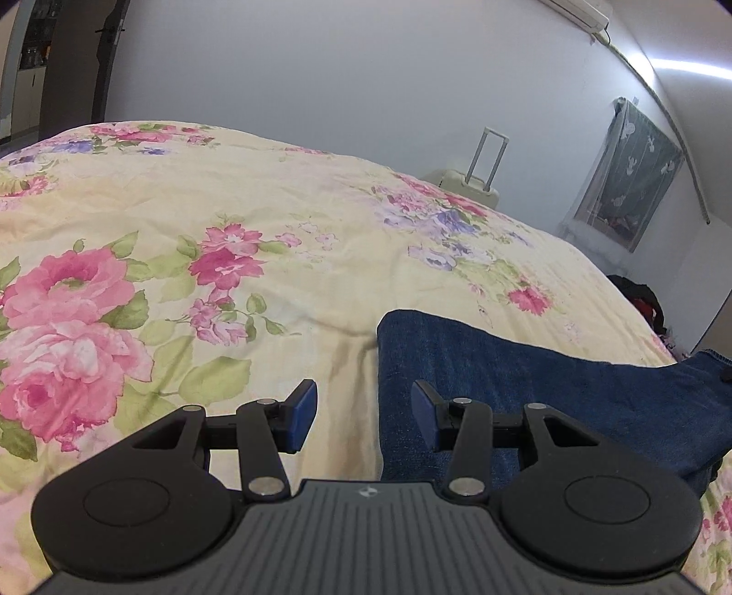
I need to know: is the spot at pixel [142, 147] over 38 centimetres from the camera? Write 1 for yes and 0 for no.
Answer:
1
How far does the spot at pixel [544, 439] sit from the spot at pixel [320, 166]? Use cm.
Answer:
76.3
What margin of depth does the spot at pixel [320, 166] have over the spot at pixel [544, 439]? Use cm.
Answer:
65.9
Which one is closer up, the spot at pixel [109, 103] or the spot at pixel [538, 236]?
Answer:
spot at pixel [538, 236]
